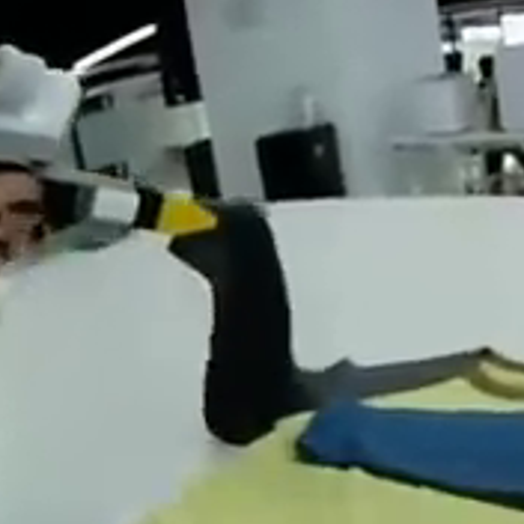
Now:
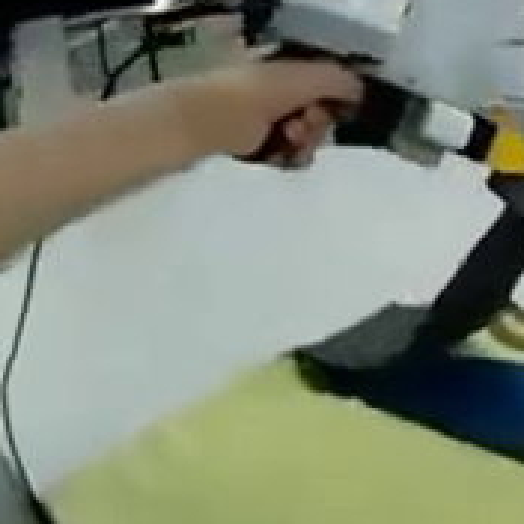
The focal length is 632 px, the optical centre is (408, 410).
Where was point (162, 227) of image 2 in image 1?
[110, 302]
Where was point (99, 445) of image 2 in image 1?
out of view
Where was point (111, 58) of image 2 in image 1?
hidden
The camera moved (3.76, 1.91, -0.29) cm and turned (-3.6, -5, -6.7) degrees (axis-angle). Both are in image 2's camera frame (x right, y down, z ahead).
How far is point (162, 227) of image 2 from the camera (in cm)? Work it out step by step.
Same point in image 1: (110, 302)
Lens distortion: too large to triangulate
Depth by eye ≈ 107.3 cm
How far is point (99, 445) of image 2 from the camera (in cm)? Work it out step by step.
Same point in image 1: out of view, so can't triangulate
Depth by eye ≈ 47.3 cm
